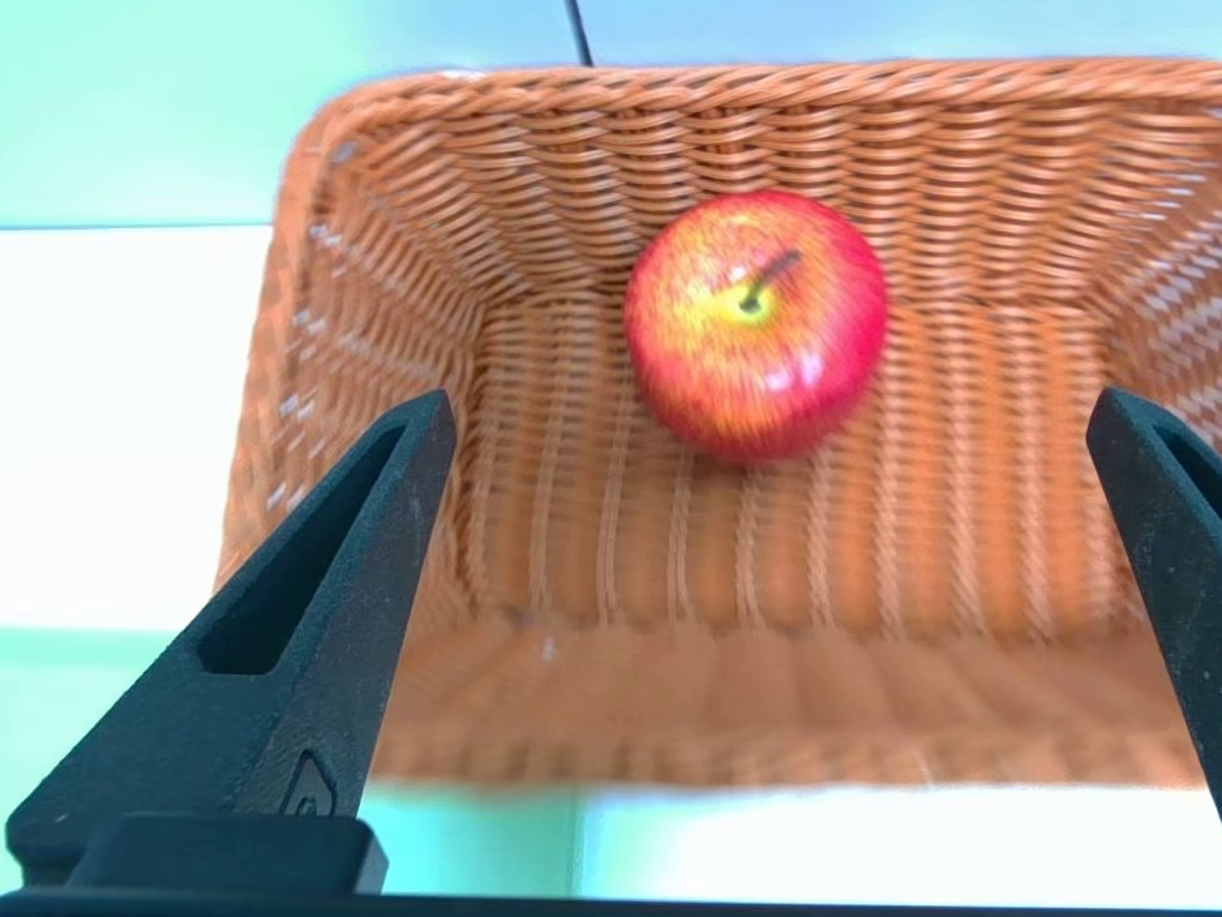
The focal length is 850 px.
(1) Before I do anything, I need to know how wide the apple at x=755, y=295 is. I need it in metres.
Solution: ~0.073m
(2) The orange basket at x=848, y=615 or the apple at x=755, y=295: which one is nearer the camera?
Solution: the apple
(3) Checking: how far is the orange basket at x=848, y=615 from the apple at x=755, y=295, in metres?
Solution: ~0.112m
